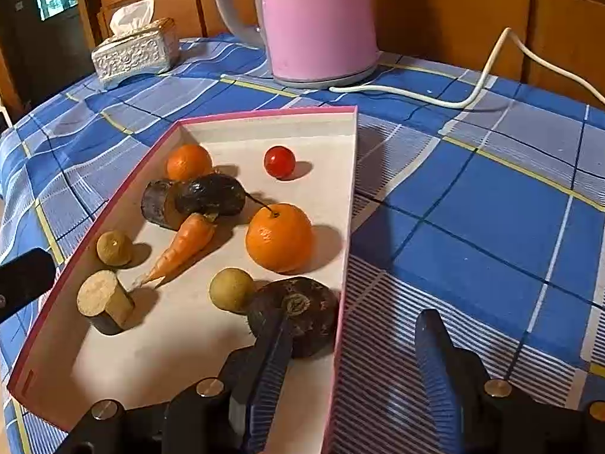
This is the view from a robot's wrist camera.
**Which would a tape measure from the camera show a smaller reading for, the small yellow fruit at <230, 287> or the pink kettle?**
The small yellow fruit

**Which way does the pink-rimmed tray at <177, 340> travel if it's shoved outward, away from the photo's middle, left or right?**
Left

